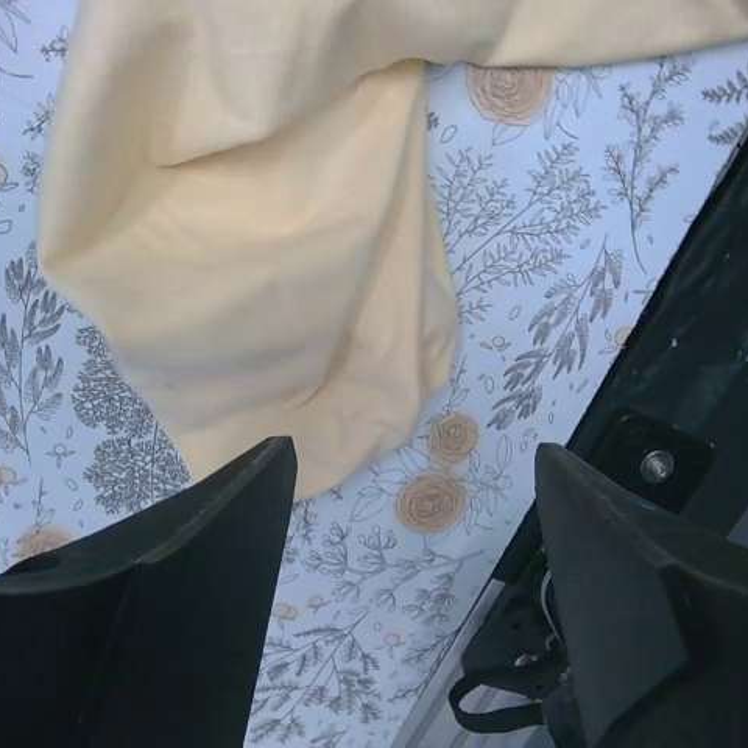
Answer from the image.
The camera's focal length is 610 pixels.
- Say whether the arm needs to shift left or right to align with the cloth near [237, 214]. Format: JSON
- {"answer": "left"}
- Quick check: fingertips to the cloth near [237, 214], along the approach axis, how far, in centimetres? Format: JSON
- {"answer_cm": 11.9}
